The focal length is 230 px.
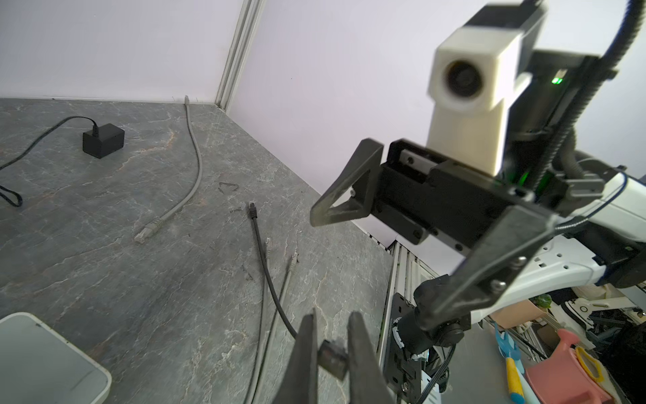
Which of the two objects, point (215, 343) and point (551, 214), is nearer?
point (551, 214)

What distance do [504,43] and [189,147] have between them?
1.849ft

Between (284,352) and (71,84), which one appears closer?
(284,352)

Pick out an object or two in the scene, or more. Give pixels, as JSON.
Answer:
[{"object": "black cable", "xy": [268, 277]}]

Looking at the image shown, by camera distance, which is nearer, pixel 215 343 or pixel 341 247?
pixel 215 343

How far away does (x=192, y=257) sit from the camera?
0.338 meters

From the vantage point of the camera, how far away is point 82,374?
19.5 cm

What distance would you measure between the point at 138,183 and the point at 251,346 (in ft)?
1.001

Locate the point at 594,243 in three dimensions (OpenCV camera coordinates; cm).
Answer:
(40.4, 6.4, 34.3)

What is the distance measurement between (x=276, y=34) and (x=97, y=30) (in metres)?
0.402

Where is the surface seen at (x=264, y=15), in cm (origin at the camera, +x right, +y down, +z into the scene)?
(-18.0, -49.6, 65.8)

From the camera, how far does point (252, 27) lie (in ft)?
2.194

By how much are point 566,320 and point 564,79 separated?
125.8cm

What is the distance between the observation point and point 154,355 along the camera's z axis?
0.793 feet

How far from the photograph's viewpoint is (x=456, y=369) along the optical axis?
0.466 m

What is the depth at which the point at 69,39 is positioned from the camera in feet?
1.310

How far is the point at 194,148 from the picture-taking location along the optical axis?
0.517 m

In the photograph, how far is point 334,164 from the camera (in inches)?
28.80
